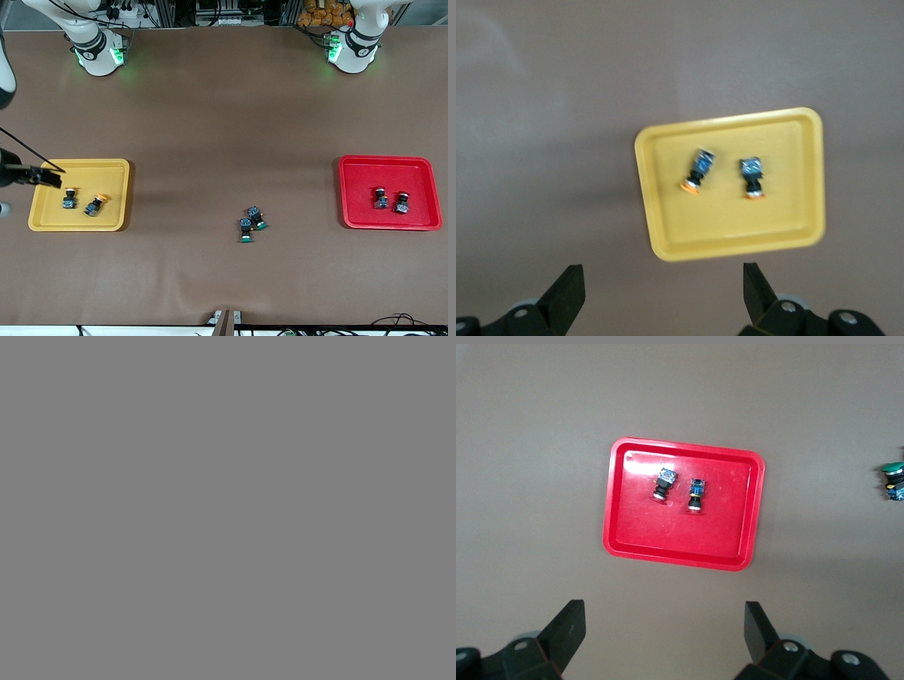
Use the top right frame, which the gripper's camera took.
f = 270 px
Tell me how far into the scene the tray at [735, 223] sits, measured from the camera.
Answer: Approximately 544 millimeters
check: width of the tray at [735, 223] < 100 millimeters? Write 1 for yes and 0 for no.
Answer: 0
